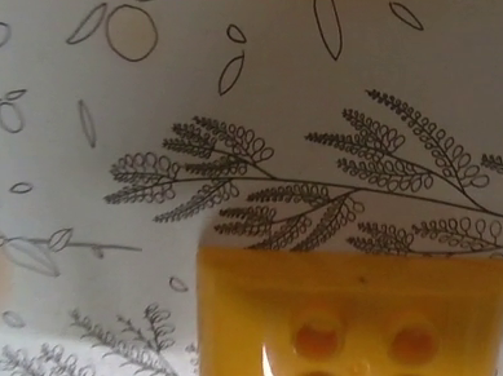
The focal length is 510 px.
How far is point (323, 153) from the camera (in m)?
0.097
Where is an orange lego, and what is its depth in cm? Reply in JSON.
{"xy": [354, 357], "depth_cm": 8.8}
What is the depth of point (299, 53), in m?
0.091
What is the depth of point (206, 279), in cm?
9.6
